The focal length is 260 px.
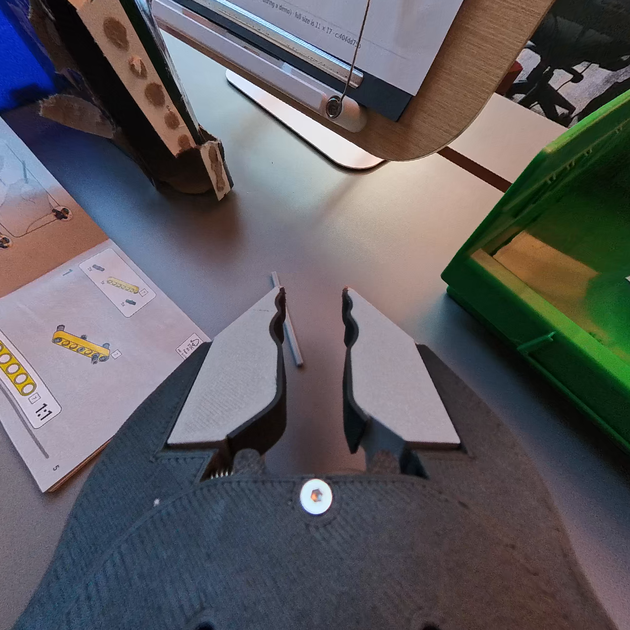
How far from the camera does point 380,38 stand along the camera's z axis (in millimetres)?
159

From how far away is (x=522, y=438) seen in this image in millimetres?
158

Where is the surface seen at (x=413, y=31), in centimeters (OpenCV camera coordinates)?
(5.6, -16.1, 15.0)

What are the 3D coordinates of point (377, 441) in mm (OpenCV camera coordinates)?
(16, 33, 68)

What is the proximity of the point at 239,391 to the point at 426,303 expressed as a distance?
16.2cm

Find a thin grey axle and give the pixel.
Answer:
[289,327]

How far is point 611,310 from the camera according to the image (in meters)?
0.20

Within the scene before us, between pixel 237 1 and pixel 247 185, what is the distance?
119mm

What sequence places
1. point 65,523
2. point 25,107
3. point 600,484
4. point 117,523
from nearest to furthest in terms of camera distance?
1. point 117,523
2. point 65,523
3. point 600,484
4. point 25,107

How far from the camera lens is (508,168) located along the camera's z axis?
0.912 feet

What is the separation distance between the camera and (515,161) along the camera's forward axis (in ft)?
0.93

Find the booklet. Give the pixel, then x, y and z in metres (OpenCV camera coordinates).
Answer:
[85, 341], at (-0.139, 0.016, 0.160)

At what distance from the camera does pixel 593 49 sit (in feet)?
3.86

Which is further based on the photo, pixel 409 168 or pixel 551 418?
pixel 409 168

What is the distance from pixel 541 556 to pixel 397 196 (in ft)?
0.83

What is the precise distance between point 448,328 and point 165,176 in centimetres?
25.8

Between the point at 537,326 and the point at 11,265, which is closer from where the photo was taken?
the point at 537,326

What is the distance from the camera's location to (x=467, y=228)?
0.765ft

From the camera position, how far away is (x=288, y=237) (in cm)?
21.3

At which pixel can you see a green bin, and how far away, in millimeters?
[559, 272], 216 millimeters
